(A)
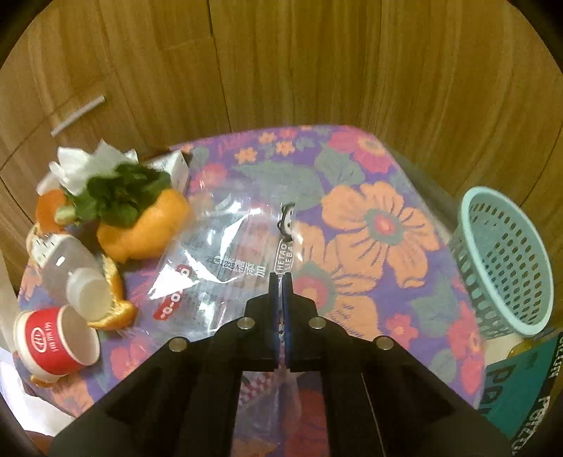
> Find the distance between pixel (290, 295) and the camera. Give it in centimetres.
10.0 centimeters
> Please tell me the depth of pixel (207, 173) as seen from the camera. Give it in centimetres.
24.1 centimeters
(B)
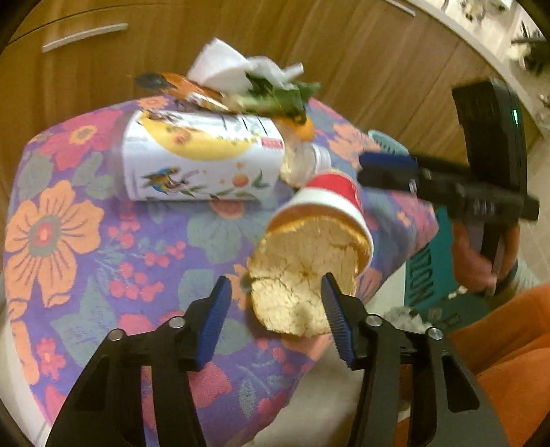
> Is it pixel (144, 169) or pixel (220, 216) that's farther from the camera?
pixel (220, 216)
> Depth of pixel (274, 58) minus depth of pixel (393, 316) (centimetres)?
19.8 centimeters
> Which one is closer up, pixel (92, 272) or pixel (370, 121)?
pixel (92, 272)
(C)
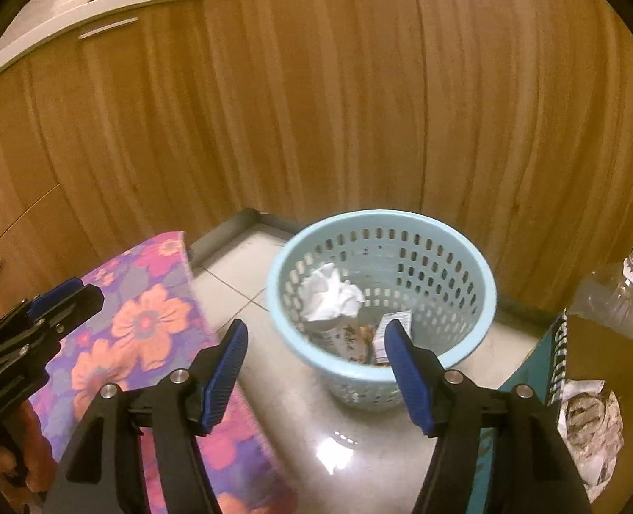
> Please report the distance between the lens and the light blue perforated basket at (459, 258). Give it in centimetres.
32.1 centimeters
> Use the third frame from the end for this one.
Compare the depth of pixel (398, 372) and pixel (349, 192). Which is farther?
pixel (349, 192)
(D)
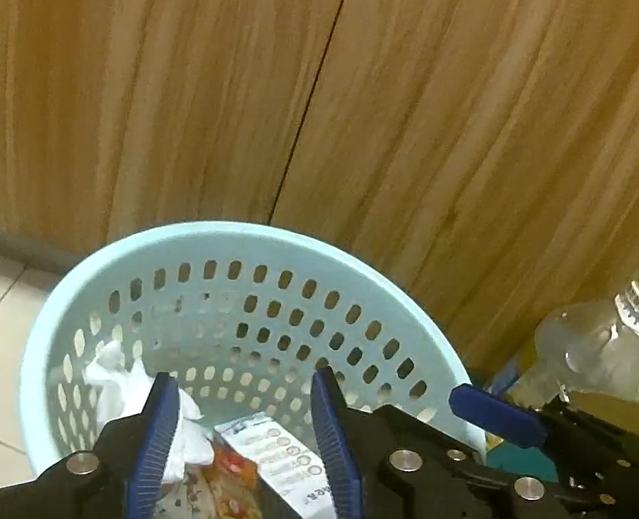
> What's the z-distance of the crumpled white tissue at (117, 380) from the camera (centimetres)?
23.7 centimeters
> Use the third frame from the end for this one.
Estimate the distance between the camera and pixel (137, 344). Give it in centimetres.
6.3 centimeters
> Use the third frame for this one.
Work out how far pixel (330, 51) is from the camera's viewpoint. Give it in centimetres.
34.2 centimeters
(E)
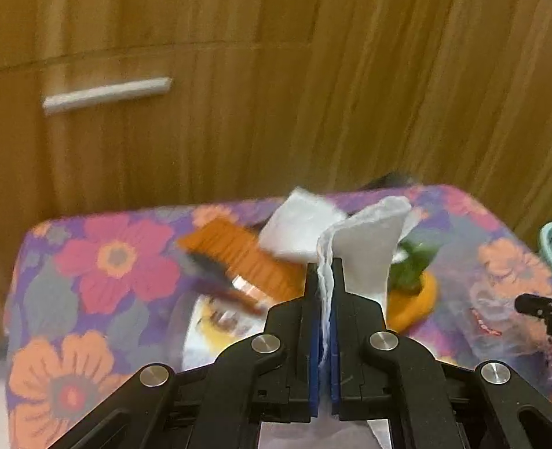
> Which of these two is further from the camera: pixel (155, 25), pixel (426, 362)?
pixel (155, 25)
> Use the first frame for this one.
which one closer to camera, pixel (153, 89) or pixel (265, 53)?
pixel (153, 89)
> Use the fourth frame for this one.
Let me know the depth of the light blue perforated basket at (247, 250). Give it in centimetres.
32.0 centimeters
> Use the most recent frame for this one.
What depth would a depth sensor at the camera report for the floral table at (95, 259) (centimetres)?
31.7 centimeters
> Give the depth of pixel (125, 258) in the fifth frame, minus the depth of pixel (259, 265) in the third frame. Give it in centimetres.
-41.3 centimeters
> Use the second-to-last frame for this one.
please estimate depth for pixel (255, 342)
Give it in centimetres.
37.2 centimeters
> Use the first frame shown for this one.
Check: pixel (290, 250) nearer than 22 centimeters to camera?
yes
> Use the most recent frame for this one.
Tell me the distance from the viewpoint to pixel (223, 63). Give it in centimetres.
40.0 centimeters
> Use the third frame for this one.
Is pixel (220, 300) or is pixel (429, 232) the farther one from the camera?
pixel (220, 300)
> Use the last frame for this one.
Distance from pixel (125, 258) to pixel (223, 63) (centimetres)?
25.2 centimeters
